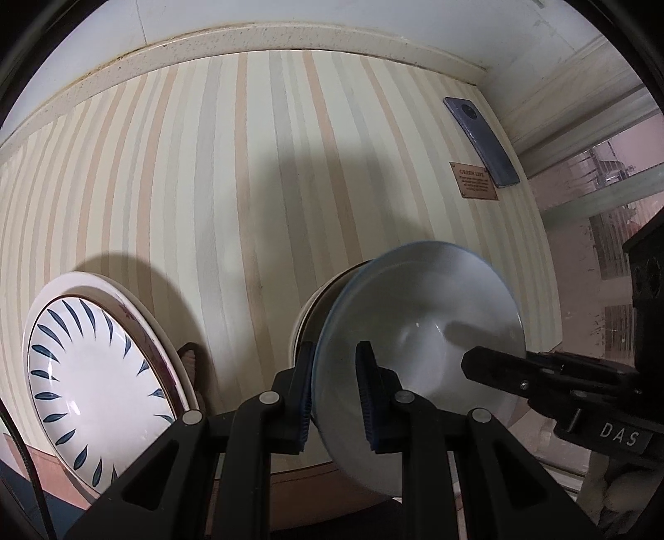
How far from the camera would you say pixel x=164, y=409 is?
That's 13.3 centimetres.
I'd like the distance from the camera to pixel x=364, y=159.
Approximately 23.1 centimetres.
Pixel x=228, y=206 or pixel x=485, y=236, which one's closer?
Pixel x=228, y=206, by the look of it.
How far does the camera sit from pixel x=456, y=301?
14.5 centimetres from the camera.
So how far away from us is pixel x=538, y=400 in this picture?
Roughly 8.2 centimetres.
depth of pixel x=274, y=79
About 22.1 centimetres from the camera.
